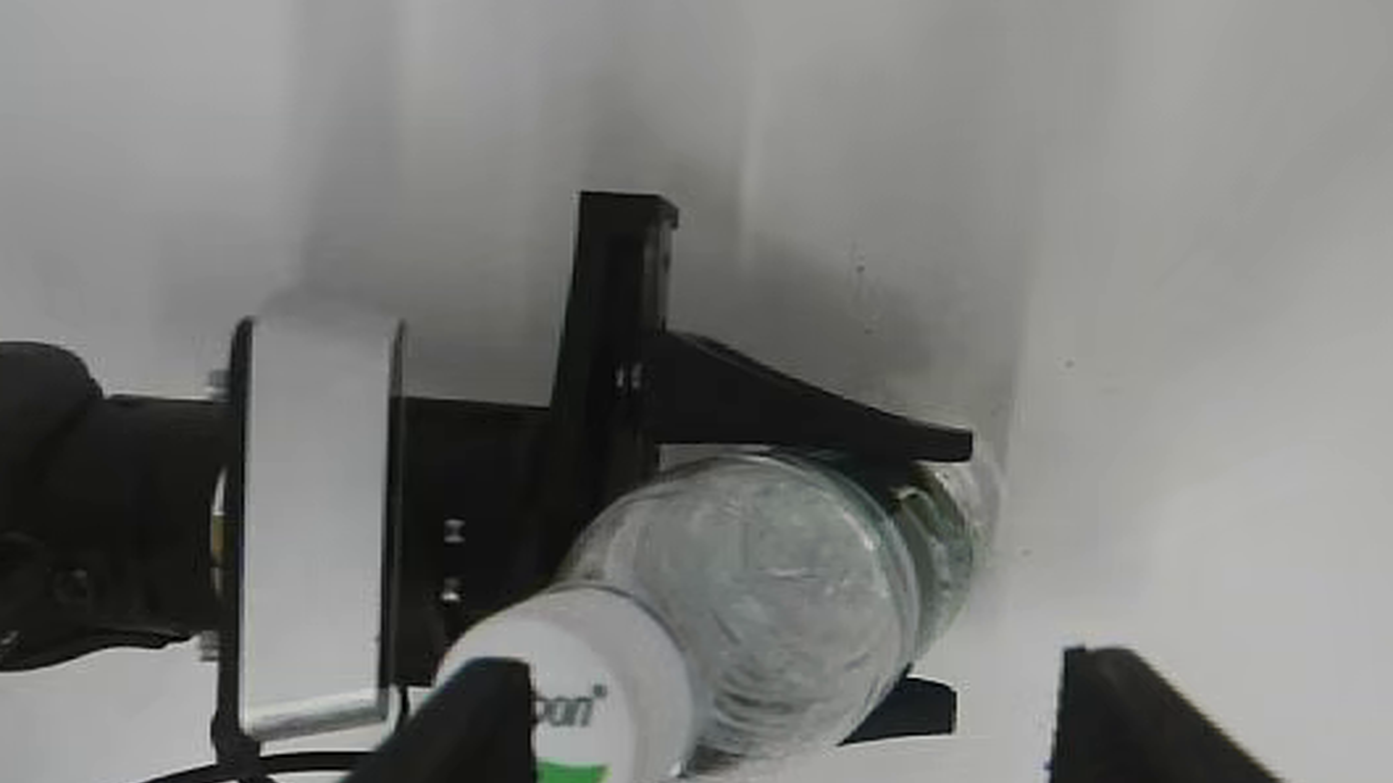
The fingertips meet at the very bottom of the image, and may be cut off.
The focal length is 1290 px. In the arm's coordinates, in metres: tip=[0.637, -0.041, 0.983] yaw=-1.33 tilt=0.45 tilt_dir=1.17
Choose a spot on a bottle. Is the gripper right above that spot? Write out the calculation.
Bottle: at (779, 592)
Spot straight below the gripper: (1083, 450)
Error right in the picture ≈ -0.034 m
Error up in the picture ≈ -0.009 m
Picture right, in the arm's axes = (cos(yaw), sin(yaw)) = (cos(-1.33), sin(-1.33)) = (0.238, -0.971)
Picture up, in the arm's axes = (-sin(yaw), cos(yaw)) = (0.971, 0.238)
Move = error right × picture right + error up × picture up = -0.034 × (0.238, -0.971) + (-0.009) × (0.971, 0.238) = (-0.017, 0.031) m
Goal = tip + move = (0.637, -0.041) + (-0.017, 0.031) = (0.620, -0.010) m
Distance to move = √((-0.017)² + 0.031²) = 0.035 m
Lined up (within 0.02 m)? 0.035 ≥ 0.02, so no
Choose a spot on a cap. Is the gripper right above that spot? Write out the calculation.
Cap: at (569, 713)
Spot straight below the gripper: (1083, 450)
Error right in the picture ≈ -0.036 m
Error up in the picture ≈ -0.008 m
Picture right, in the arm's axes = (cos(yaw), sin(yaw)) = (cos(-1.33), sin(-1.33)) = (0.238, -0.971)
Picture up, in the arm's axes = (-sin(yaw), cos(yaw)) = (0.971, 0.238)
Move = error right × picture right + error up × picture up = -0.036 × (0.238, -0.971) + (-0.008) × (0.971, 0.238) = (-0.016, 0.033) m
Goal = tip + move = (0.637, -0.041) + (-0.016, 0.033) = (0.621, -0.008) m
Distance to move = √((-0.016)² + 0.033²) = 0.037 m
Lined up (within 0.02 m)? 0.037 ≥ 0.02, so no
